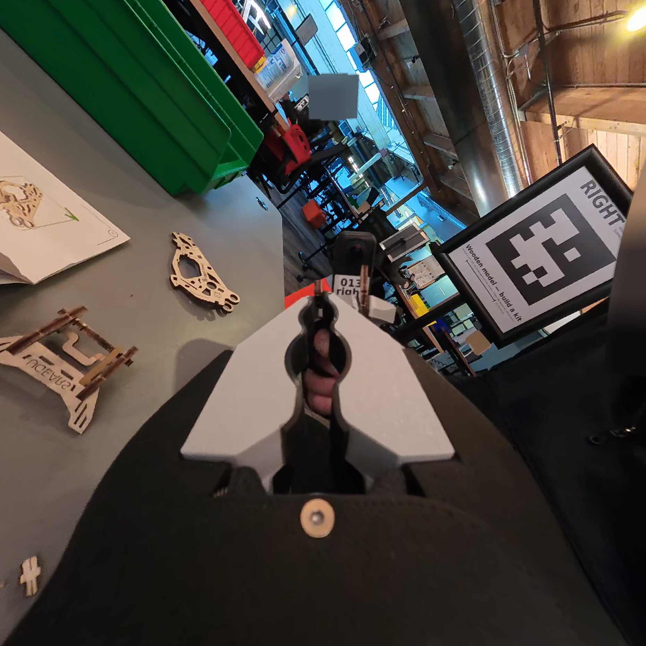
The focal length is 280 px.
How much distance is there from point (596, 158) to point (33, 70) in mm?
782

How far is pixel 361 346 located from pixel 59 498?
0.462 feet

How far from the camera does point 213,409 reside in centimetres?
7.3

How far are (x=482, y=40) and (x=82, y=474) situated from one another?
170.38 inches

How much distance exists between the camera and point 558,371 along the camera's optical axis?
25.8 cm

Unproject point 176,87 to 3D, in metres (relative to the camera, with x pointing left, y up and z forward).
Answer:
(0.135, 0.218, 0.258)

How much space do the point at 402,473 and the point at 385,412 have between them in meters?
0.016

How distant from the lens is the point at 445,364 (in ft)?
15.025

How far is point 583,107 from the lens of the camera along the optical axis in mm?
2894

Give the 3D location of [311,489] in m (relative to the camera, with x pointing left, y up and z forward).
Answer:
(0.013, -0.178, 0.297)

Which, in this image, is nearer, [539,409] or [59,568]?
[59,568]

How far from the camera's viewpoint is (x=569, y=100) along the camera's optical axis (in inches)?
121.41

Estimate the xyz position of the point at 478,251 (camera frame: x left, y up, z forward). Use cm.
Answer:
(-31.8, 14.6, 57.9)

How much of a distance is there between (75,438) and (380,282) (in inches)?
120.06

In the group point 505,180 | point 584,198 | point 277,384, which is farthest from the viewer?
point 505,180

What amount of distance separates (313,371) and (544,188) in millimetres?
583

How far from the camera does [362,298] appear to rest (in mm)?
175

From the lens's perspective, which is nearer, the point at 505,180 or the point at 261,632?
the point at 261,632

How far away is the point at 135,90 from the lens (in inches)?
10.29

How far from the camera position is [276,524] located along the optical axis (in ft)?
0.157

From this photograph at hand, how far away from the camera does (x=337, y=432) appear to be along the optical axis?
7.3 centimetres

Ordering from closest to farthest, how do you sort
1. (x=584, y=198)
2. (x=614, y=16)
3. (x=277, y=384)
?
(x=277, y=384) → (x=584, y=198) → (x=614, y=16)

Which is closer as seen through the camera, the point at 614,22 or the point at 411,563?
the point at 411,563
